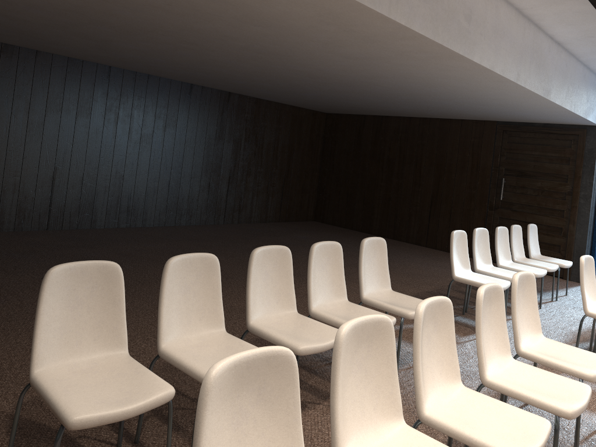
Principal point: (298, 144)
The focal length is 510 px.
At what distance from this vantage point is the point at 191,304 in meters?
2.74

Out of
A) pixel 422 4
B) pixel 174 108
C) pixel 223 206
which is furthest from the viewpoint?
pixel 223 206

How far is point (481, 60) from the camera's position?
450cm

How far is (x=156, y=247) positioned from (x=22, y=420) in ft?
14.3

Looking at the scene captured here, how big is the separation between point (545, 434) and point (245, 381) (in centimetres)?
142

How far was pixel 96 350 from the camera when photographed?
2.32m

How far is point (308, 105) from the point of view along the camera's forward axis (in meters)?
10.3

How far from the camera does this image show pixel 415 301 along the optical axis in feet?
13.0

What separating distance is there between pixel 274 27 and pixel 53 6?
1837 millimetres

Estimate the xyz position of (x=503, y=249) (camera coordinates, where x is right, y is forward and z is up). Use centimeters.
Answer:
(250, 622, -128)

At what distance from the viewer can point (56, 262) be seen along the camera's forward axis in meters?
5.58

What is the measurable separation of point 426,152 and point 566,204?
2591 mm

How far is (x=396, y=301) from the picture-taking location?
393cm

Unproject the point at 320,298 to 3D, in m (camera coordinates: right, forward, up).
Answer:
(0.16, 3.53, -1.07)

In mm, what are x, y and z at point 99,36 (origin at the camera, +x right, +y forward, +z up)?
(-2075, 5341, 1128)

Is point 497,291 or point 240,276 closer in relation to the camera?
point 497,291

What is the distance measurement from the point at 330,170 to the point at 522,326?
8082mm

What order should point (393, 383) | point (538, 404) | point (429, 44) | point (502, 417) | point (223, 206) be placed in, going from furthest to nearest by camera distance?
point (223, 206) → point (429, 44) → point (538, 404) → point (502, 417) → point (393, 383)

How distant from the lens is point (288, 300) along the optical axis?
10.8 feet

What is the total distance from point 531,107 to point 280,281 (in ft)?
16.2

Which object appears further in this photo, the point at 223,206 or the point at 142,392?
the point at 223,206

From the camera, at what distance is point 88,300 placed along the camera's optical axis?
7.69 feet

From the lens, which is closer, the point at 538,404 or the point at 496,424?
the point at 496,424
